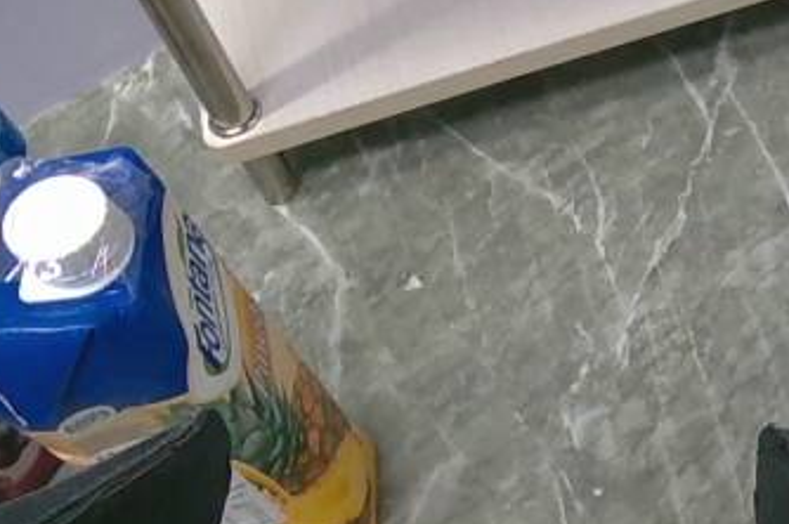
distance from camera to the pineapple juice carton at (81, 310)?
25.0 centimeters
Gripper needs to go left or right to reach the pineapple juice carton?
left
